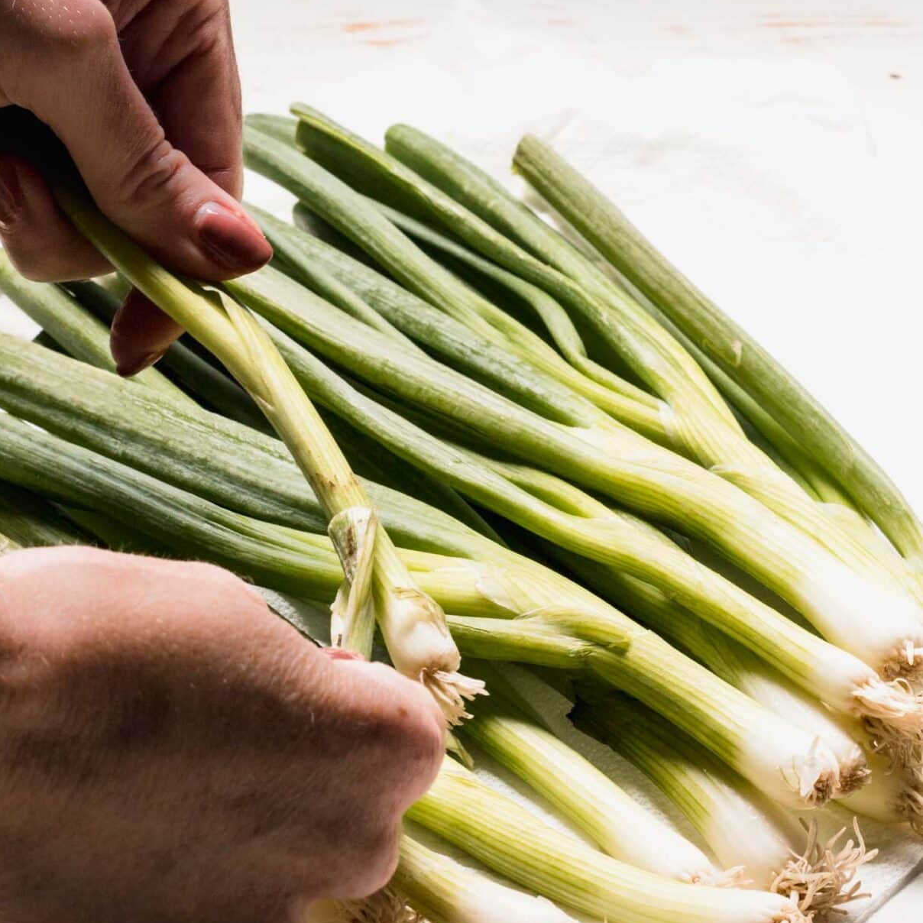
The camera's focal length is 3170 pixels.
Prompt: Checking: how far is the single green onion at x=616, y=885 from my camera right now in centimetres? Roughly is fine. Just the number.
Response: 56

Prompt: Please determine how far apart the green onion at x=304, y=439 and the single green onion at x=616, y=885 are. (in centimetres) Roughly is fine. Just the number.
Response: 10

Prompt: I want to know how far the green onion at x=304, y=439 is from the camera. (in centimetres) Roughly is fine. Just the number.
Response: 56

